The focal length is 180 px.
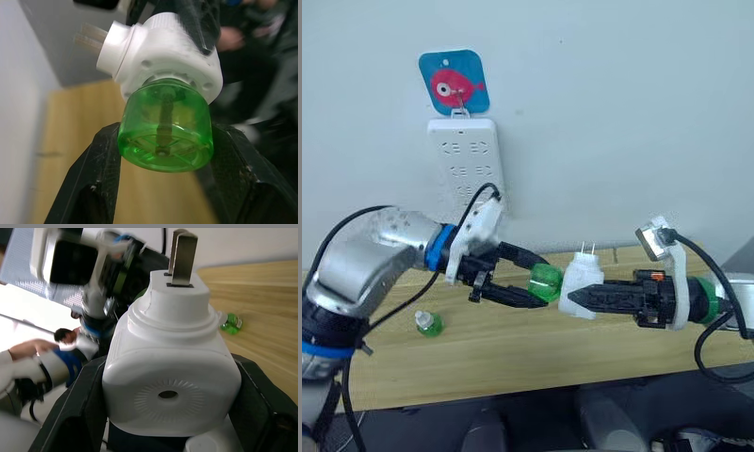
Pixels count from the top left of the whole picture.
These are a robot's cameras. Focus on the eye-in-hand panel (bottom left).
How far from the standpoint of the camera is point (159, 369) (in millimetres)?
65

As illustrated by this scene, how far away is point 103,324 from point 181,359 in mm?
261

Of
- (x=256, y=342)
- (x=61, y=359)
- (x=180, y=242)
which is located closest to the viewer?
(x=180, y=242)

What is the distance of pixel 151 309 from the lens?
0.068 m

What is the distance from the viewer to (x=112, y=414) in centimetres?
8.0

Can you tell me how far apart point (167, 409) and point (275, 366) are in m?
0.349

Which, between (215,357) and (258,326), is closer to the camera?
(215,357)

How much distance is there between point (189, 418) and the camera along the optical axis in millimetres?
84

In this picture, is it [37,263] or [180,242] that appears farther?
[37,263]

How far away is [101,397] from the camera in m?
0.074

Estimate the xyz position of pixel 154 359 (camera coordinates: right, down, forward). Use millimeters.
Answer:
(2, 7, 63)

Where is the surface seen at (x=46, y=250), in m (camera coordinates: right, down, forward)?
(-0.077, -0.067, 0.134)

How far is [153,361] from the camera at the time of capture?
0.063 meters

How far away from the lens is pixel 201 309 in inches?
2.58

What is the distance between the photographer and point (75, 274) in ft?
0.503

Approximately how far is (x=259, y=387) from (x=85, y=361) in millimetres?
308

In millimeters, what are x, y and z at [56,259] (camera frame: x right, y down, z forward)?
(-71, -61, 136)

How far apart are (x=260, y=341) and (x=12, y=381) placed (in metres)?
0.456

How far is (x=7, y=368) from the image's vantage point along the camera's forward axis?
26.5 cm

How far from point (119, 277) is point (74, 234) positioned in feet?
0.161

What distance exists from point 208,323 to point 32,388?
292 mm

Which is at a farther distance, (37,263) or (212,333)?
(37,263)

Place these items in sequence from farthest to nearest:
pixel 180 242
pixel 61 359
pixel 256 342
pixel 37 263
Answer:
pixel 256 342 > pixel 61 359 > pixel 37 263 > pixel 180 242
